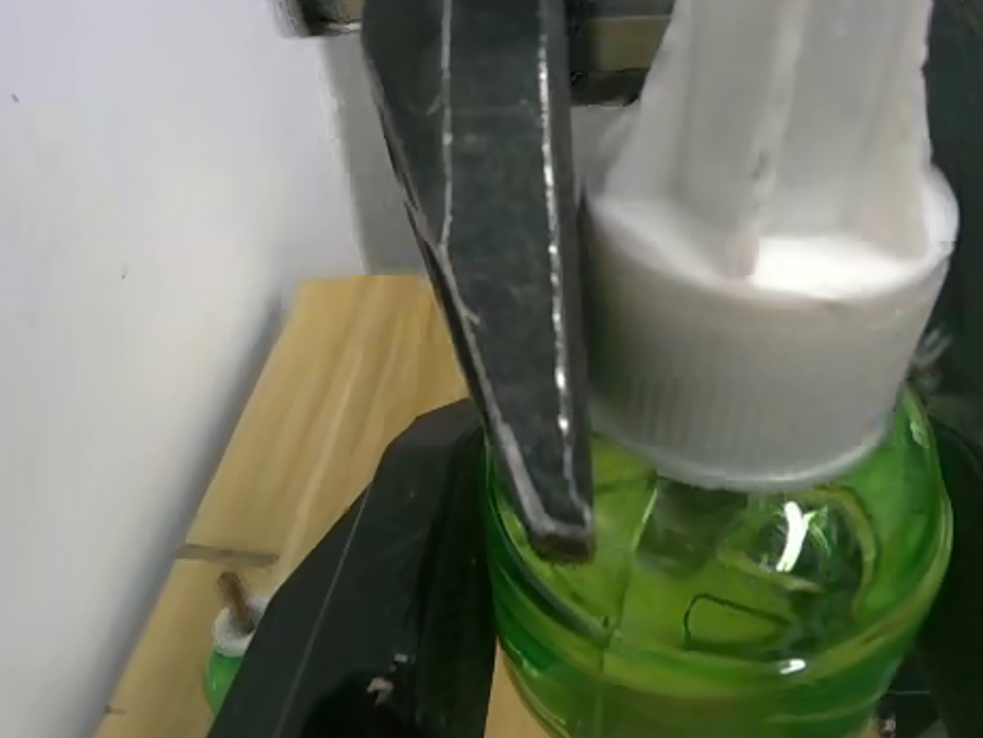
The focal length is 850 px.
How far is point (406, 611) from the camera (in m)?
0.060
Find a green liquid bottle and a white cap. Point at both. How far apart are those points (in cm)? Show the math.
Green liquid bottle: pixel (704, 662), depth ≈ 6.5 cm
White cap: pixel (772, 210), depth ≈ 5.4 cm
Difference in the image plane ≈ 3.3 cm
Depth difference = 6.5 - 5.4 = 1.1 cm
Distance = sqrt(difference in the image plane^2 + depth difference^2) = sqrt(3.3^2 + 1.1^2) = 3.5 cm
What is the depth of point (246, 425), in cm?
47.2
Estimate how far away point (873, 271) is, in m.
0.054
